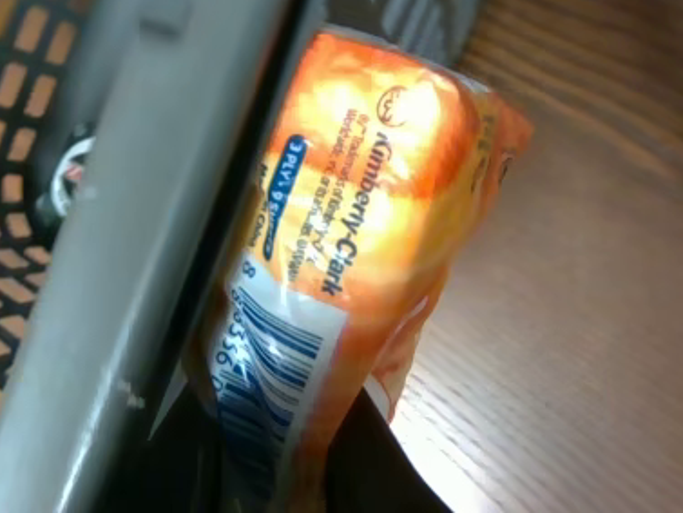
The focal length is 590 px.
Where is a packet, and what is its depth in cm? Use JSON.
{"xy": [397, 138], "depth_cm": 6.6}
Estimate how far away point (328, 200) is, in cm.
6.8
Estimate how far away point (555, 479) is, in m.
0.281
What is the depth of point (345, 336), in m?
0.068
